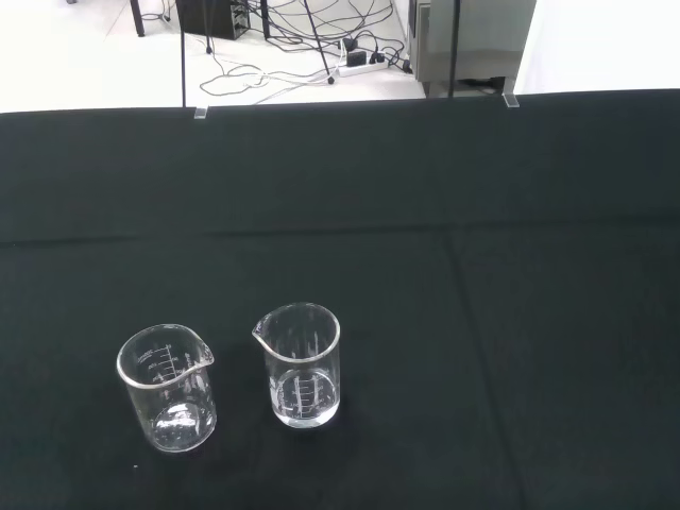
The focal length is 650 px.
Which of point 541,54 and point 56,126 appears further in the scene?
point 541,54

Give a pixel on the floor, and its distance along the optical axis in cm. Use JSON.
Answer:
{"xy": [307, 63], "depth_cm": 267.4}

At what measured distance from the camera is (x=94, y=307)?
0.705 m

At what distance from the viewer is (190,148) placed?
955 millimetres

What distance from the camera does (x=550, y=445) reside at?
0.570m

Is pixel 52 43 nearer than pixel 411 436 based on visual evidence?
No

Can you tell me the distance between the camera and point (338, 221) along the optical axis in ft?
2.676

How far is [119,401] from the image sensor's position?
61.0 cm

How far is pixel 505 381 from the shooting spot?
2.042 feet

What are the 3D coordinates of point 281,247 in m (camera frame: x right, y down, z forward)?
(-0.075, -0.011, 0.779)

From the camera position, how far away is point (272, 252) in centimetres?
77.3

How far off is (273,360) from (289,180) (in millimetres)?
404

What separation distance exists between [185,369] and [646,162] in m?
0.693

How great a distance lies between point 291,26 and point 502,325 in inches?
101.13

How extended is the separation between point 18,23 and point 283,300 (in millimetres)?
2896

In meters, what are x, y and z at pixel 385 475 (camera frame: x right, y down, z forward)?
(0.035, 0.185, 0.549)

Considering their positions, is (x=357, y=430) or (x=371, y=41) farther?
(x=371, y=41)

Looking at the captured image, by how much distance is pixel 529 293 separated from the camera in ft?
2.338
